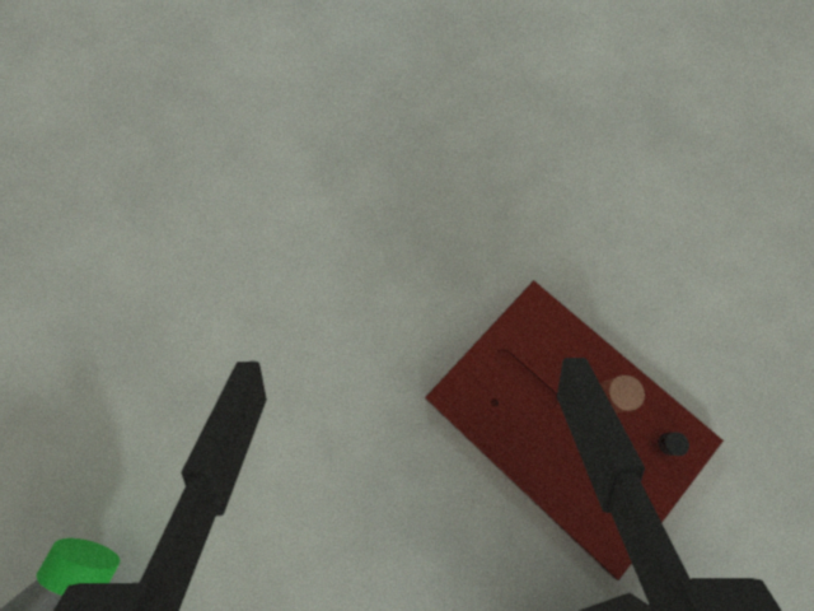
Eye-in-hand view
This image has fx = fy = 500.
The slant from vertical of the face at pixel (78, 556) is 1 deg.
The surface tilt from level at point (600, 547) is 0 deg.
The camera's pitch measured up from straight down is 16 deg.
